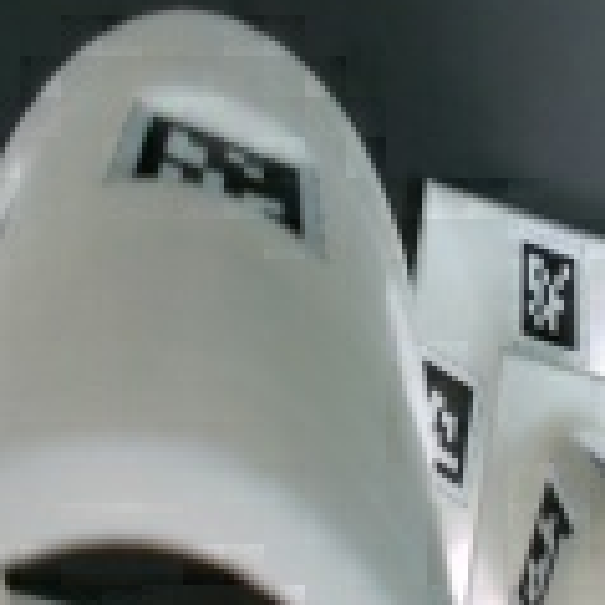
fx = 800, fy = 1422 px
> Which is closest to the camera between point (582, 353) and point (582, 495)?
Point (582, 495)
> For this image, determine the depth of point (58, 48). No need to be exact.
265 mm
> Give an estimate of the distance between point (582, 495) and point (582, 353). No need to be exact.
73 mm
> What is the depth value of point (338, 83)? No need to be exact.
268 mm
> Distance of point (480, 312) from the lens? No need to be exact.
260 mm
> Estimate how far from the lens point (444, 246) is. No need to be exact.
264 mm
